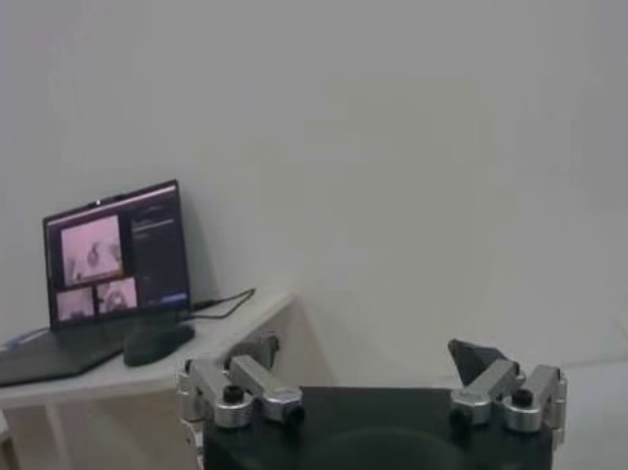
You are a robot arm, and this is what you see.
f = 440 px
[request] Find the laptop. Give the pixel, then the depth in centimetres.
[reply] (114, 252), 91.9 cm
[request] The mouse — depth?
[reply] Approximately 59.0 cm
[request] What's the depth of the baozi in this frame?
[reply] This image doesn't seem to have a baozi in it.
